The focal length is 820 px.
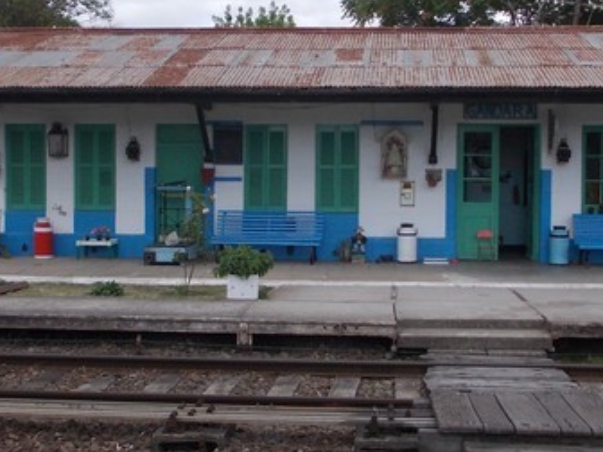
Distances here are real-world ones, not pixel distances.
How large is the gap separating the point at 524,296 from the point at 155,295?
15.9 feet

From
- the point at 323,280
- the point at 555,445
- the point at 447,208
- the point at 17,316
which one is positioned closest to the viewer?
the point at 555,445

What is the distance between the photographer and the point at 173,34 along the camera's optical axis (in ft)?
57.5

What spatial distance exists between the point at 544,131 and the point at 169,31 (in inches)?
326

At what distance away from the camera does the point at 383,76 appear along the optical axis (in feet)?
45.9

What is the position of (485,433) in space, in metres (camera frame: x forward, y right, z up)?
(5.33, 1.20, -1.35)

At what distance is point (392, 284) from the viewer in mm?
11716

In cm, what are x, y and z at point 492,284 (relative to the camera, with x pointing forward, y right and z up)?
(1180, 276, -84)

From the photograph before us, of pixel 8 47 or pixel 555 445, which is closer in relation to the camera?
pixel 555 445

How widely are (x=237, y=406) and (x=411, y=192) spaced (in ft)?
27.8

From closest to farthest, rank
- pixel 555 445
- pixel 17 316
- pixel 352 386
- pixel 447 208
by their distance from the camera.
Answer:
1. pixel 555 445
2. pixel 352 386
3. pixel 17 316
4. pixel 447 208

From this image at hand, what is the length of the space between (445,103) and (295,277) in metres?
4.05

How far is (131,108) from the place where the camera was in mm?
15087

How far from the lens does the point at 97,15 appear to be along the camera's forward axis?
33648 millimetres

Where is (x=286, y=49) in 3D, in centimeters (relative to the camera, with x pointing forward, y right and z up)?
(1615, -30, 350)

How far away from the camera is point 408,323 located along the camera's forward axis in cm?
899

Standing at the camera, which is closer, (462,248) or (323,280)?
(323,280)

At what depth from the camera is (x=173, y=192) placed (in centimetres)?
1500

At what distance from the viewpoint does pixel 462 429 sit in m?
5.33

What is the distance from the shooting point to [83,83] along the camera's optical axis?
553 inches

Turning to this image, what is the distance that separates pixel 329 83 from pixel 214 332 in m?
5.71

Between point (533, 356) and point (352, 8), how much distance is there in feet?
87.4
